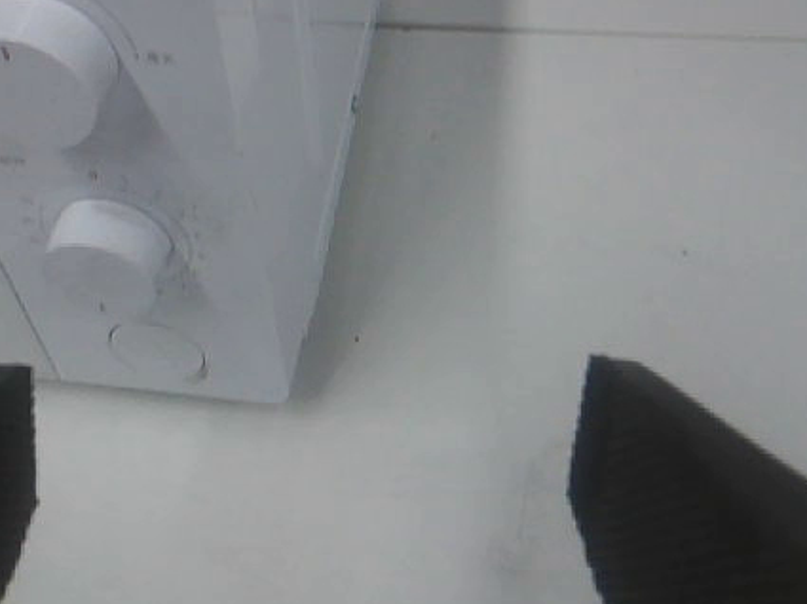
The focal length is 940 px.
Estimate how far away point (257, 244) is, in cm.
30.3
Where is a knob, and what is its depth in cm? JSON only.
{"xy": [35, 67], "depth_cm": 23.8}
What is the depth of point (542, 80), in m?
0.502
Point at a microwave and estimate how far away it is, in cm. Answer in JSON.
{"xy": [35, 19], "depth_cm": 23.5}
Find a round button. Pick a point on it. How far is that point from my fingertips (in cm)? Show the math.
Where the fingertips would meet: pixel (305, 428), depth ≈ 12.0 cm
Round button: pixel (158, 352), depth ≈ 35.6 cm
Forward = object depth − fingertip depth = 35.6 − 12.0 = 23.6 cm
Right of the fingertips ≈ -5.5 cm
Down from the fingertips ≈ 3.3 cm
Distance = √(forward² + right² + down²) = √(23.6² + (-5.5)² + 3.3²) = 24.5 cm
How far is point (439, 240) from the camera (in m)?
0.434
